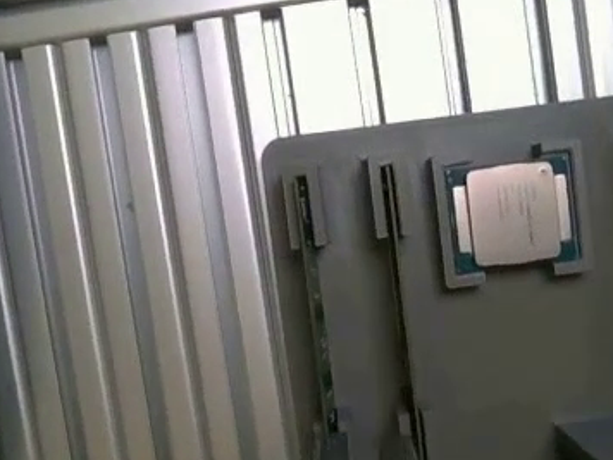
Prompt: How far is the point at 513,214 from where the picture was taken?
Response: About 29.1 centimeters.

Prompt: How far are the point at 513,214 and the spot at 584,367 from each other?
Response: About 8.0 centimeters.

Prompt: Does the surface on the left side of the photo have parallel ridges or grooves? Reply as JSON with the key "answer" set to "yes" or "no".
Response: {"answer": "yes"}

Prompt: Depth estimate for the slatted table at 152,276, please.
Response: About 31.7 centimeters.

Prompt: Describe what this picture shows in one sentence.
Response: A grey holder plate with a computer processor and two thin upright boards slotted into it rests on a ridged, silvery metal surface.

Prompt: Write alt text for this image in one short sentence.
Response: Computer parts held in a grey plate on a grooved metal surface.

Prompt: Work out how far the grey holder plate at 496,412 is from the camera's viewpoint.
Response: About 30.5 centimeters.

